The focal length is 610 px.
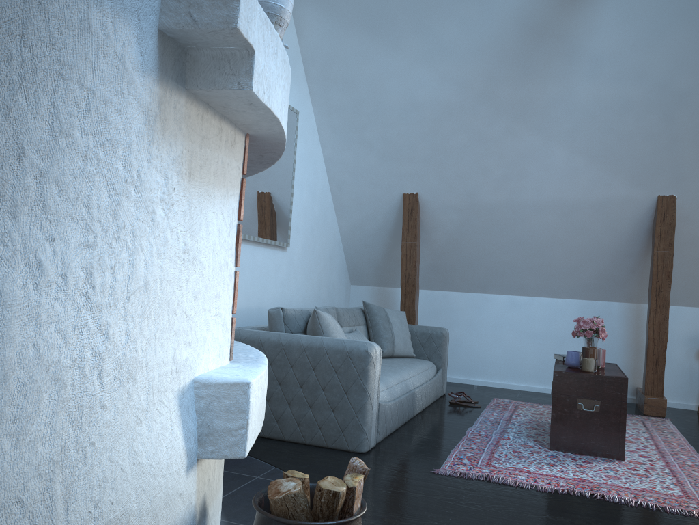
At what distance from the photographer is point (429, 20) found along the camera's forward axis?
15.8ft

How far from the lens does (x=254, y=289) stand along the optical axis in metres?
4.74

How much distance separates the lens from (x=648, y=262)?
552 centimetres

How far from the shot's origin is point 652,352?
5.24 m

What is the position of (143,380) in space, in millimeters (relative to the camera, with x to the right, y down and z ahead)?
(-453, 258, 1327)

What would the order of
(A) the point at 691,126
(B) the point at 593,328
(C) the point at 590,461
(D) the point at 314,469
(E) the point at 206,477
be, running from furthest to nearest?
(A) the point at 691,126
(B) the point at 593,328
(C) the point at 590,461
(D) the point at 314,469
(E) the point at 206,477

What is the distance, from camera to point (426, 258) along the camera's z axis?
6273 millimetres

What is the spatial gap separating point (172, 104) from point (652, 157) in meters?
4.57

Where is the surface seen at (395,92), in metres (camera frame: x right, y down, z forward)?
(0.40, -1.48, 5.27)

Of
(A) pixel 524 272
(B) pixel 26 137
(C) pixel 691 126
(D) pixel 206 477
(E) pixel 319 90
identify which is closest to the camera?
(B) pixel 26 137

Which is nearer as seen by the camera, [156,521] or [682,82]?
[156,521]

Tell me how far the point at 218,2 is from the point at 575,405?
3230 millimetres

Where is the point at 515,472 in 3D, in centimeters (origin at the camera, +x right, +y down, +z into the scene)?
(87, 110, 318)

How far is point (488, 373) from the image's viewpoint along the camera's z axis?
20.5ft

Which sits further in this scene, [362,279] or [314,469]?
[362,279]

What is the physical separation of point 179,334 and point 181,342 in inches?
0.9

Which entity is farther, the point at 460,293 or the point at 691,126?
the point at 460,293

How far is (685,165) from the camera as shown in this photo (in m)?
4.90

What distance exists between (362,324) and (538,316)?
80.0 inches

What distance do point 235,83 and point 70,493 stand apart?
95 centimetres

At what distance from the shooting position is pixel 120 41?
1262mm

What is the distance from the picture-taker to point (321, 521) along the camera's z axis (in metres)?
1.63

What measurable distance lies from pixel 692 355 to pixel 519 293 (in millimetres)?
1654
